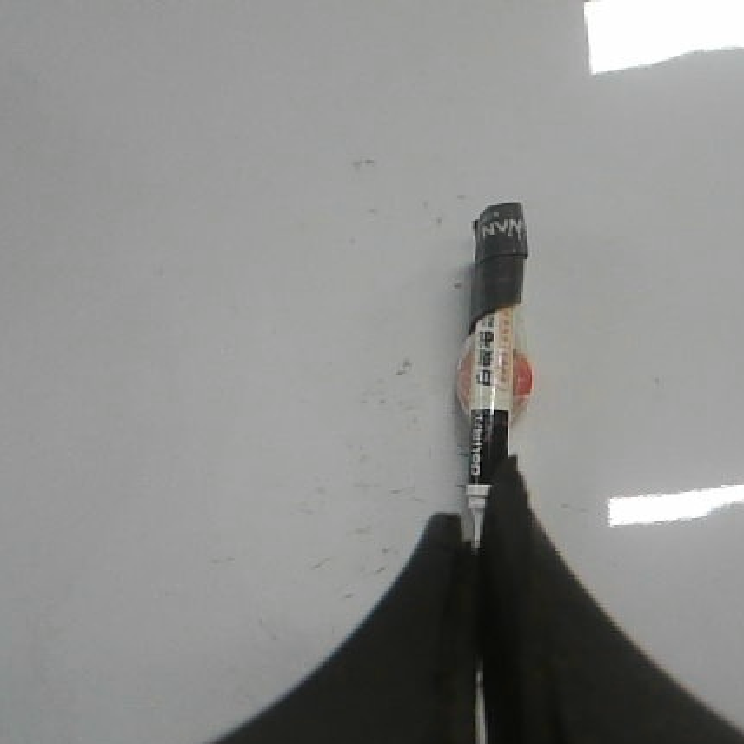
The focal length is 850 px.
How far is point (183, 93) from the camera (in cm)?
38.1
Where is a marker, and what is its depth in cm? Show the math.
Location: (498, 230)
Edge pixels: (470, 376), (522, 377)
Size in the image = sqrt((522 - 470)^2 + (377 - 376)^2) = 52 px
True size: about 2.1 cm
Distance = focal length * true size / size in the image = 850 * 2.1 / 52 = 34.3 cm
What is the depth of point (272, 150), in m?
0.372
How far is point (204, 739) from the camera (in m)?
0.324
